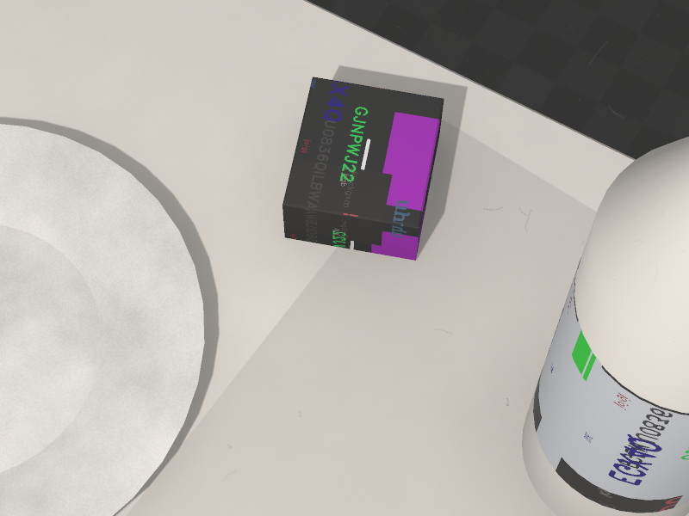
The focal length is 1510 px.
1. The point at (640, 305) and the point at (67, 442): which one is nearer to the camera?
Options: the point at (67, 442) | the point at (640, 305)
the point at (640, 305)
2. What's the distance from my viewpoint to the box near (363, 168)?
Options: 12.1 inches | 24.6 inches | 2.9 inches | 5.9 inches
24.6 inches
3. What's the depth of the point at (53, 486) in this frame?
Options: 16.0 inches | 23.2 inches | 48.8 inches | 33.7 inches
23.2 inches
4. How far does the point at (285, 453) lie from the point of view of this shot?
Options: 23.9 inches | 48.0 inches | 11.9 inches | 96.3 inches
23.9 inches
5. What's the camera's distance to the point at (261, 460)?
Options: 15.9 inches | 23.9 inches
23.9 inches
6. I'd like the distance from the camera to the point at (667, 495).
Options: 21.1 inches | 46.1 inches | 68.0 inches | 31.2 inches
21.1 inches
